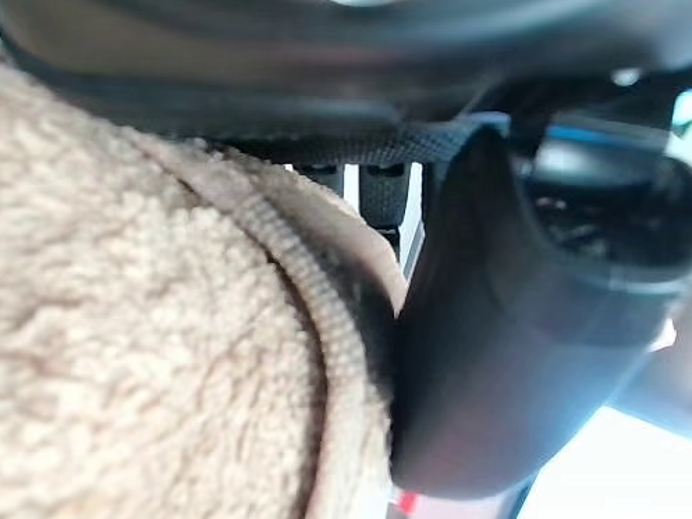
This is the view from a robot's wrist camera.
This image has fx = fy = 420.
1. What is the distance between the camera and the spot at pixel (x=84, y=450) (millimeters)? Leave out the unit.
48
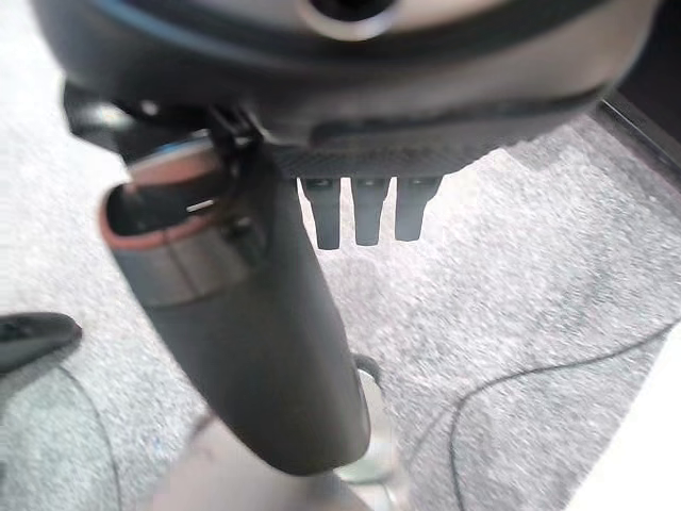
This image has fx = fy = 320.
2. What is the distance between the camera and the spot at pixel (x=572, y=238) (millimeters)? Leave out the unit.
502
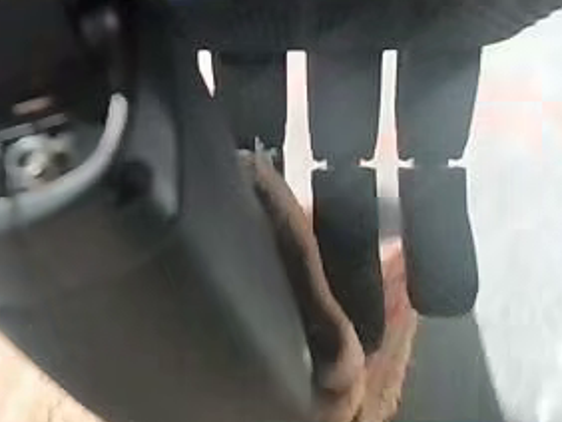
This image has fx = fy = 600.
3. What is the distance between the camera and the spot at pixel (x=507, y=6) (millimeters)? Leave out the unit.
68
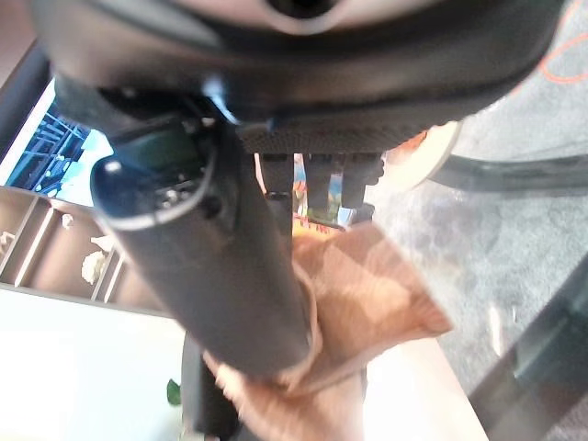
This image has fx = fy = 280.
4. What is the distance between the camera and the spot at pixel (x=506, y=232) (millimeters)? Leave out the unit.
675
